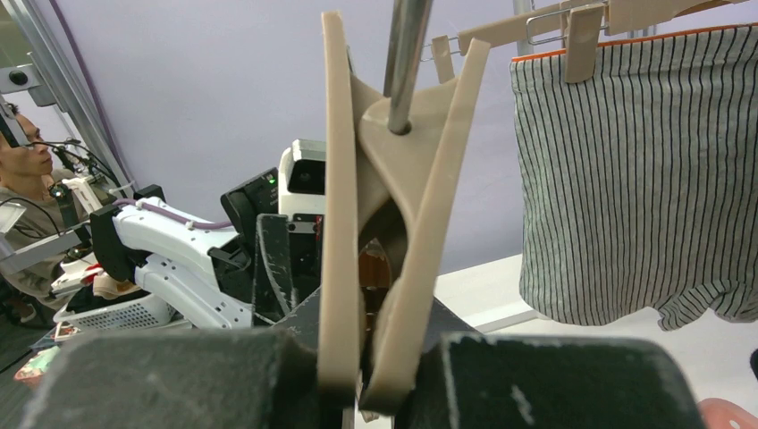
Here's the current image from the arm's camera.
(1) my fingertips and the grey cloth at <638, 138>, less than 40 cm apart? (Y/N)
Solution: Y.
